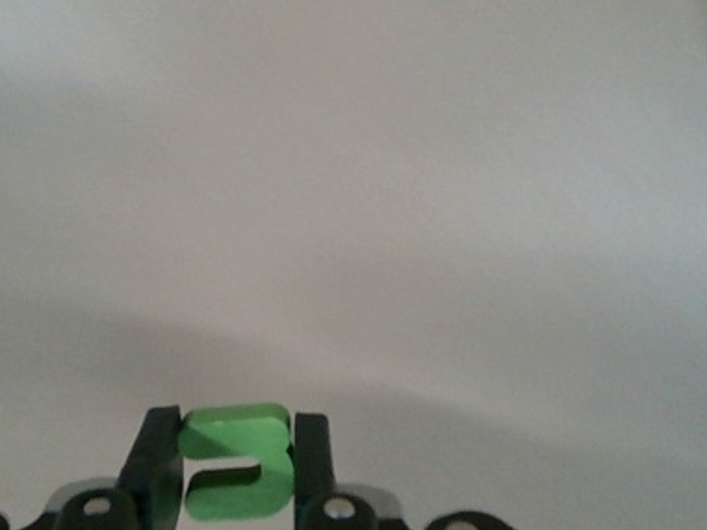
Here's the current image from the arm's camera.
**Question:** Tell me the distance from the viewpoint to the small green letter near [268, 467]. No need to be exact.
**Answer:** 0.15 metres

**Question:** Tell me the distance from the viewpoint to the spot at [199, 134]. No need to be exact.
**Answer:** 0.21 metres

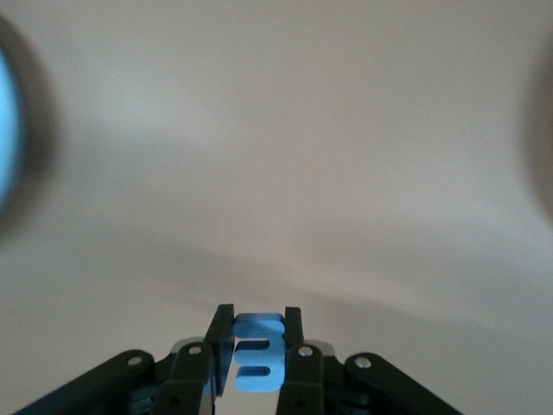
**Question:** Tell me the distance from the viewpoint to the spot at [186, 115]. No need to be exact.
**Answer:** 0.23 metres

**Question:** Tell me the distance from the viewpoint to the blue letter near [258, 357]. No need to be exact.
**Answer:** 0.15 metres

